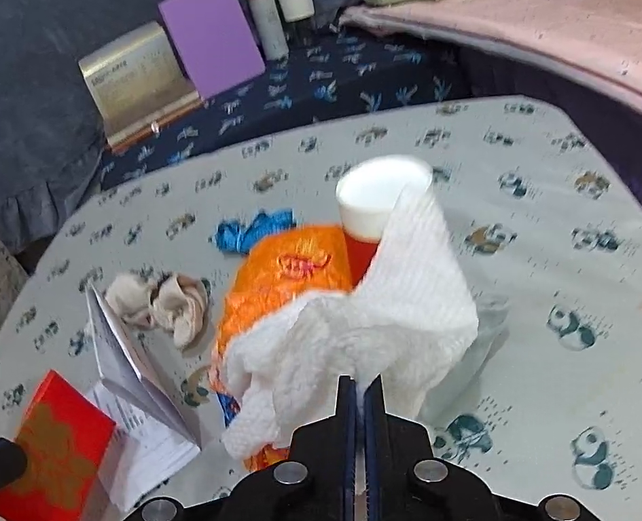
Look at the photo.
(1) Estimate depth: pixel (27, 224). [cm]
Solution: 82.1 centimeters
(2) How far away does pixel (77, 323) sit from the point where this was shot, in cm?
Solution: 35.2 centimeters
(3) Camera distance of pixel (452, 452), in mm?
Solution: 184 millimeters
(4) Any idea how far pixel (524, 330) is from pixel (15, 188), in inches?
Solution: 40.0 inches
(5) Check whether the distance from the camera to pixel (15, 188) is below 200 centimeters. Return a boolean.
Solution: true
